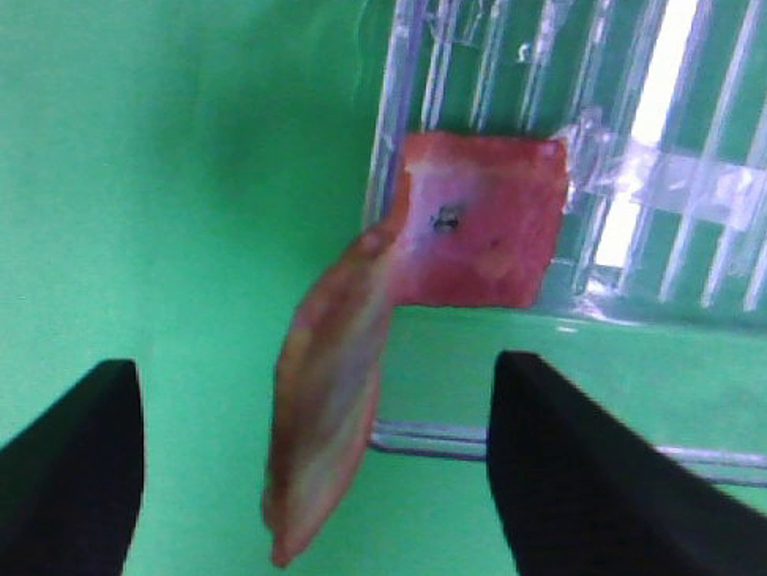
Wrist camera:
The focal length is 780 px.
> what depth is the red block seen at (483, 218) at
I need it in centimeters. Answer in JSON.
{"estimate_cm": 18}
